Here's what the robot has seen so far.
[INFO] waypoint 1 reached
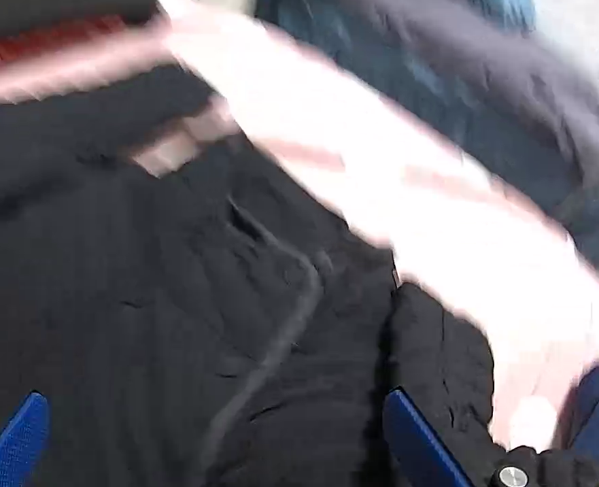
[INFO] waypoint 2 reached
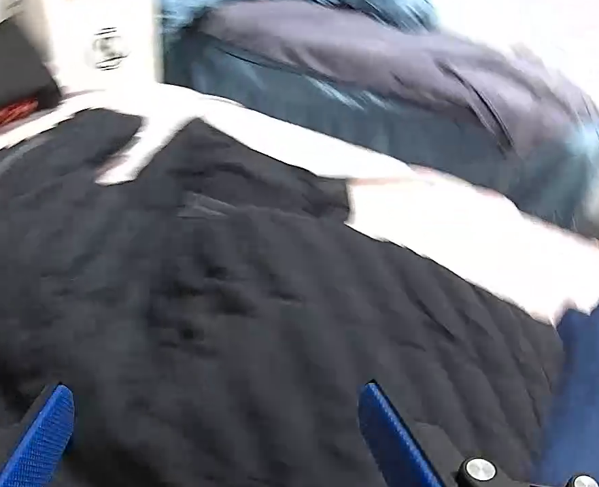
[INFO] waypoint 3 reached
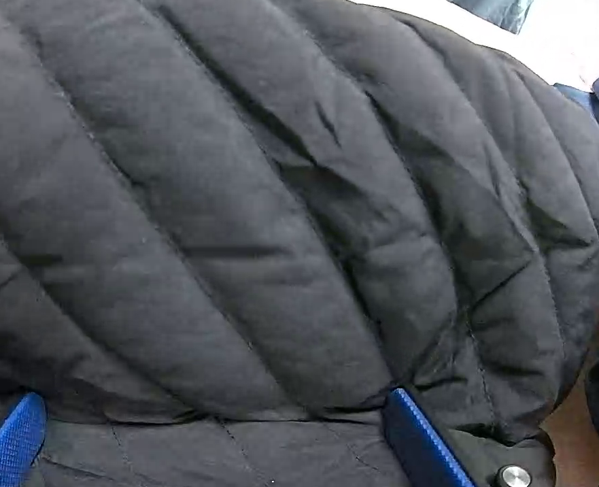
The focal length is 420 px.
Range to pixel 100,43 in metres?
0.071m

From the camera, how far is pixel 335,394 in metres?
0.101m

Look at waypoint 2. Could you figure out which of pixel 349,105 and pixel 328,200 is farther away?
pixel 349,105

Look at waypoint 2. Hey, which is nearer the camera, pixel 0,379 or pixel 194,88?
pixel 0,379

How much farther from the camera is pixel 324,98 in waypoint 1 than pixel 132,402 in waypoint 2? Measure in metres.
0.332m

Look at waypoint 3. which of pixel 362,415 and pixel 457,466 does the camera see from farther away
pixel 362,415

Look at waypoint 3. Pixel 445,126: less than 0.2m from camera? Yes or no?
yes

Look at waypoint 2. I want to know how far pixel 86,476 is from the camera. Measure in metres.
0.179m

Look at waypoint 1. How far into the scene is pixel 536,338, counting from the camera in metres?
0.366m

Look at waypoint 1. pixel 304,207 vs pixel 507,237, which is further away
pixel 507,237

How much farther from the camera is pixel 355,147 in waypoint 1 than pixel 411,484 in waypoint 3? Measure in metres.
0.384m

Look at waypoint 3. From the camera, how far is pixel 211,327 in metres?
0.087m

